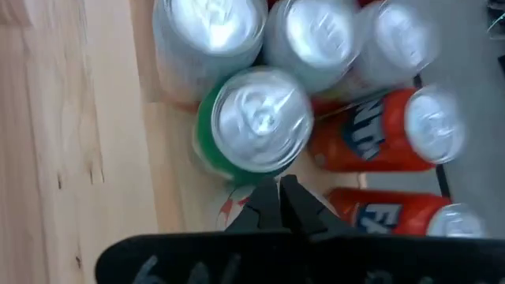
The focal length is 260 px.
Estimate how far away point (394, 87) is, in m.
0.194
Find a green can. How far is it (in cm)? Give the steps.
Position in the image: (255, 119)
Edge pixels: (209, 169), (296, 82)
Span in pixels = √((296 - 209)² + (169 - 82)²) = 123 px
Real span ≈ 6.9 cm
Depth = focal length · real span / span in pixels = 260 · 6.9 / 123 = 14.6 cm
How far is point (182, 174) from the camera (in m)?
0.273
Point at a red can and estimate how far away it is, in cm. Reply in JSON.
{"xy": [383, 212], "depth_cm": 19.5}
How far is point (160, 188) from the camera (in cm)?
26.4
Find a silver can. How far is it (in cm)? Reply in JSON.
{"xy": [311, 46], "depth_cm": 15.3}
